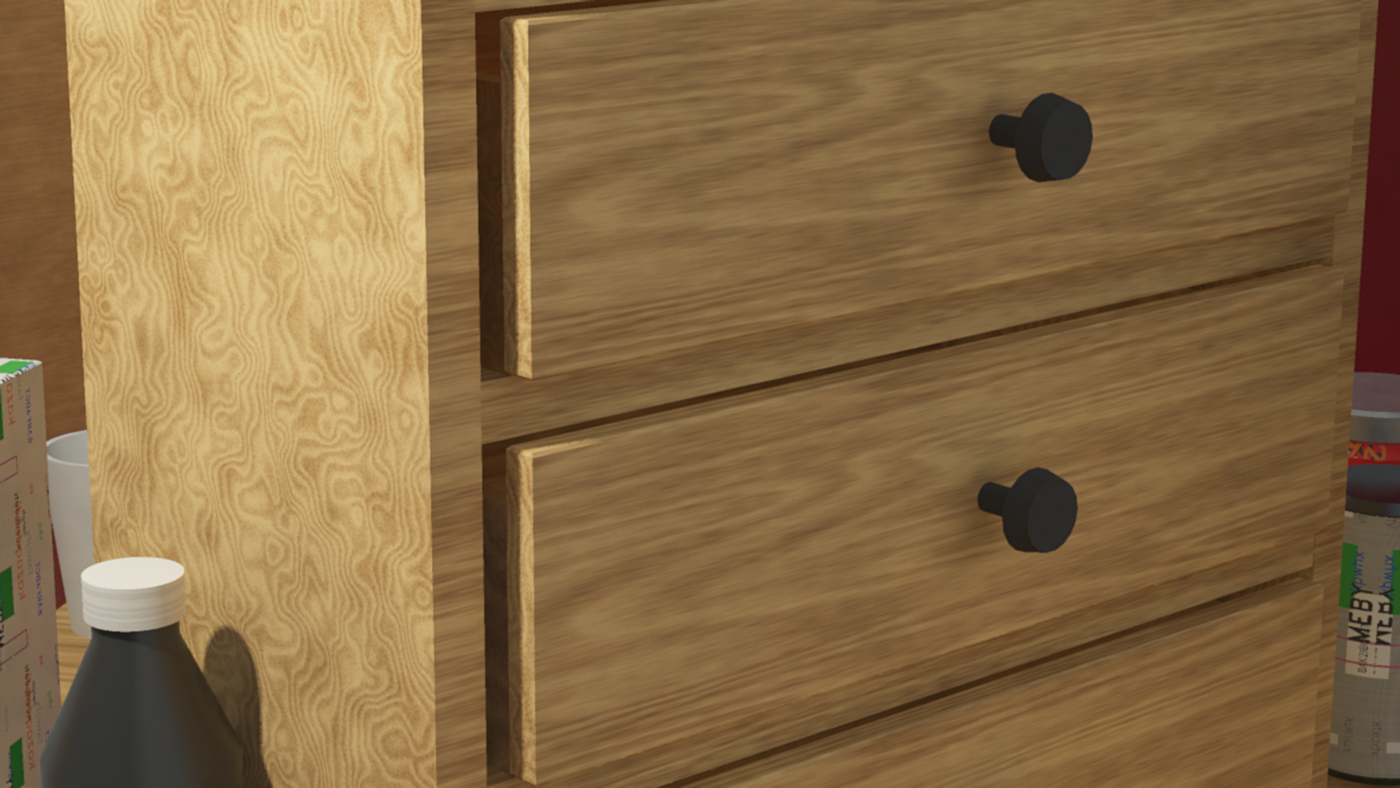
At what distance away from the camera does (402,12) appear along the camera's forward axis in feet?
2.465

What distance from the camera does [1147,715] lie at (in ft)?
3.280

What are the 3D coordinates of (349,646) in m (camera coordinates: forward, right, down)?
(0.823, -0.102, 0.073)

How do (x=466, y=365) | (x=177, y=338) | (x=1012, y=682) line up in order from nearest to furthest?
(x=466, y=365) < (x=177, y=338) < (x=1012, y=682)

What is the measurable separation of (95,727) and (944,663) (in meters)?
0.280

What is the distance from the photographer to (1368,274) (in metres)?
1.566

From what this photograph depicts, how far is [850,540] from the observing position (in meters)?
0.879

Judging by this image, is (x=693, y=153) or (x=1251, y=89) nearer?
(x=693, y=153)

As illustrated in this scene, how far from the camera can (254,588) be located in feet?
2.812

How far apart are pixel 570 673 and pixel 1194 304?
285 mm

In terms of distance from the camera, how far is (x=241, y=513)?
0.856 meters

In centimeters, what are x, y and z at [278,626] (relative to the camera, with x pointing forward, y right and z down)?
(85.0, -12.7, 7.0)

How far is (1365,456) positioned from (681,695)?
1.577 feet

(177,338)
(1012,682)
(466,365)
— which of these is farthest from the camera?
(1012,682)

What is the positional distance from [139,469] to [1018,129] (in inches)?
11.66

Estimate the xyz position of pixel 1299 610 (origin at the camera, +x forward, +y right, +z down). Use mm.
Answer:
(1050, 222, 80)

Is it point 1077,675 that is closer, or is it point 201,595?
point 201,595

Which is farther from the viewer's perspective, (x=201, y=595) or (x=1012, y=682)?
(x=1012, y=682)

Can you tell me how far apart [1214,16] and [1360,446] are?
33.1 centimetres

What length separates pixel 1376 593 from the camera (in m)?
1.151

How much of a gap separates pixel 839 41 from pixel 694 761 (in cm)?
22.3

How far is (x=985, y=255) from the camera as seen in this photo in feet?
2.937

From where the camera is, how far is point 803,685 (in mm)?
877
